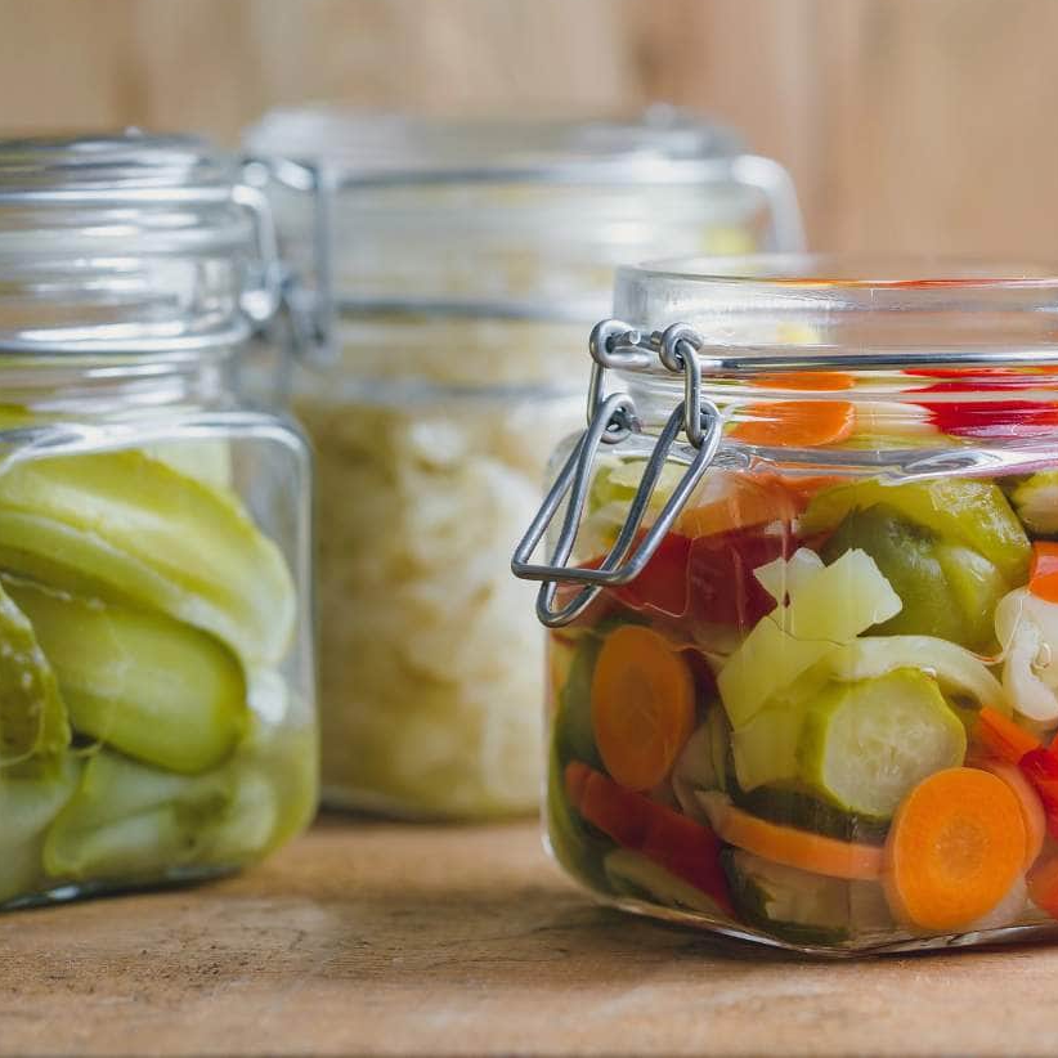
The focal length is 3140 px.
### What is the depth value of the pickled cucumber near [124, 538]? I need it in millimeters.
512

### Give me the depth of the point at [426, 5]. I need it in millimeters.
689

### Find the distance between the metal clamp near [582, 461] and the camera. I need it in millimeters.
490

